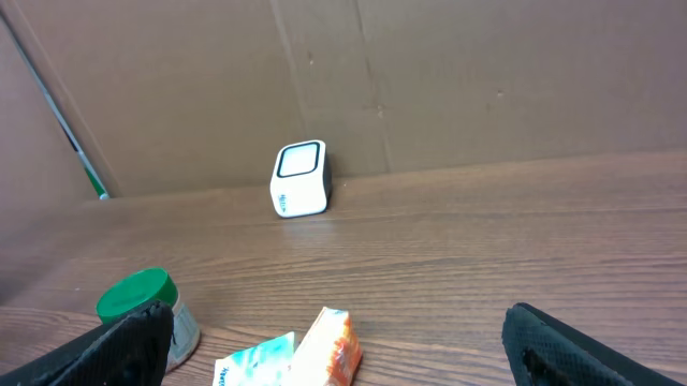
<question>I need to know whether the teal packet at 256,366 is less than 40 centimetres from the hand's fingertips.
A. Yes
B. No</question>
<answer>A.</answer>
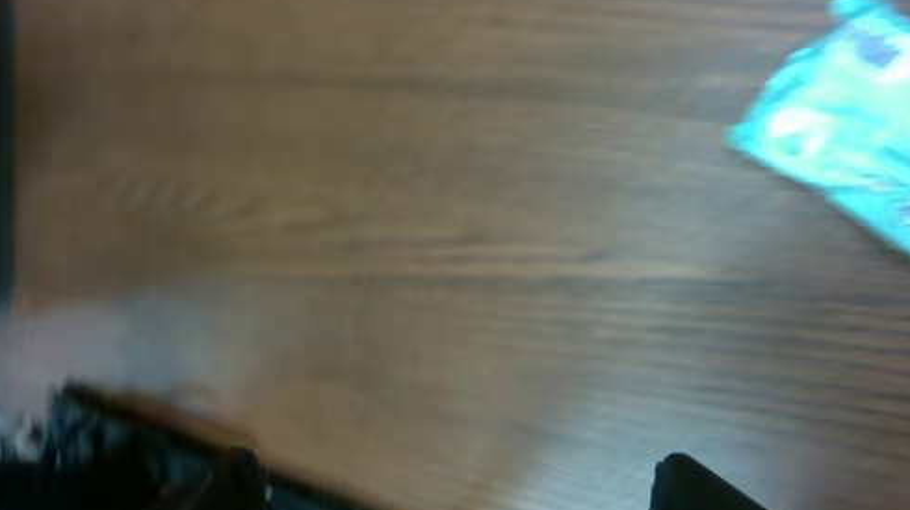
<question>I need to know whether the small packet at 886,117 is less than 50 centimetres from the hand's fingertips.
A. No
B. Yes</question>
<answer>B.</answer>
